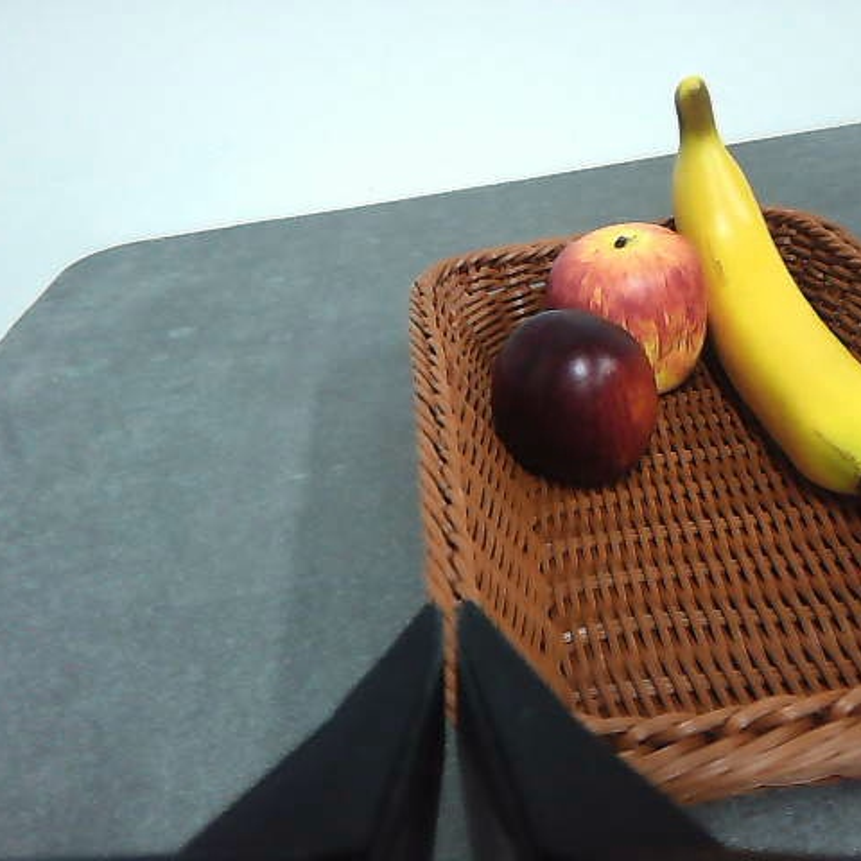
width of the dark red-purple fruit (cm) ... 6.3
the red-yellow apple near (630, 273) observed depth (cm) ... 32.9
